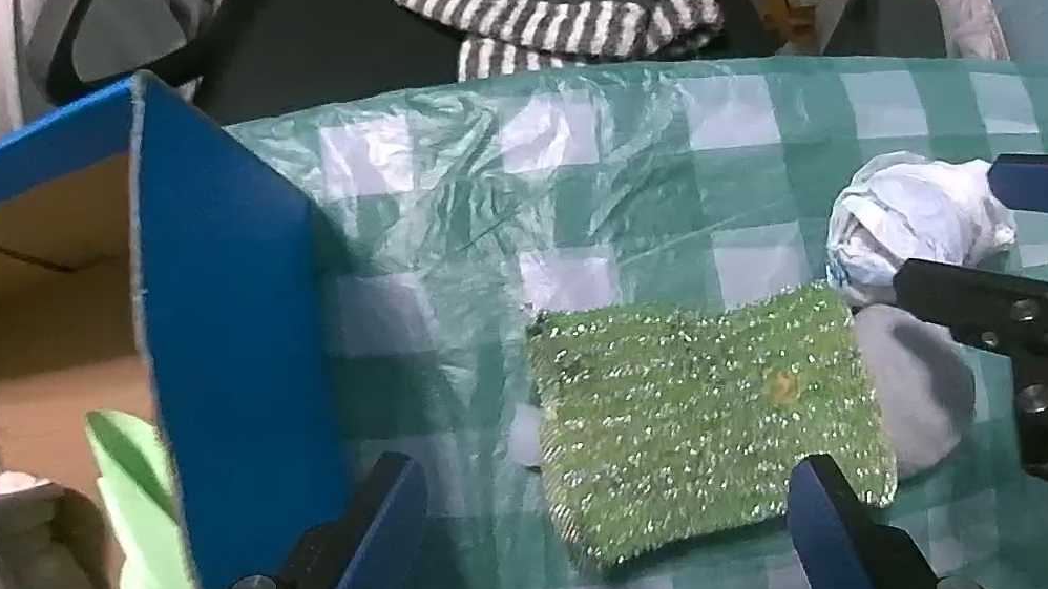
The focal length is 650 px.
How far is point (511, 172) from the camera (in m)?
0.231
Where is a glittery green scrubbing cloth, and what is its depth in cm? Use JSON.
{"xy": [679, 421], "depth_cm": 19.0}
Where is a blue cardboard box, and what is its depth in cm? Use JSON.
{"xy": [120, 255], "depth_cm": 21.0}
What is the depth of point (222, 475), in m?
0.122
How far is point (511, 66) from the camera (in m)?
0.462
